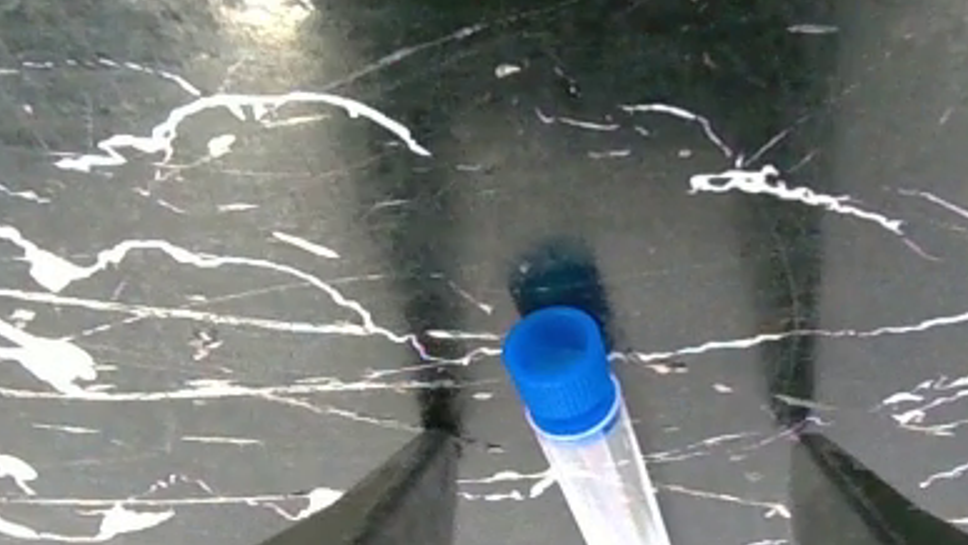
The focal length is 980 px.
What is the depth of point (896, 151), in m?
0.112
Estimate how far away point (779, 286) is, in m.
0.127
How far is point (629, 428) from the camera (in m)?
0.140
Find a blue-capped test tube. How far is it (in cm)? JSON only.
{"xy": [556, 361], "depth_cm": 12.2}
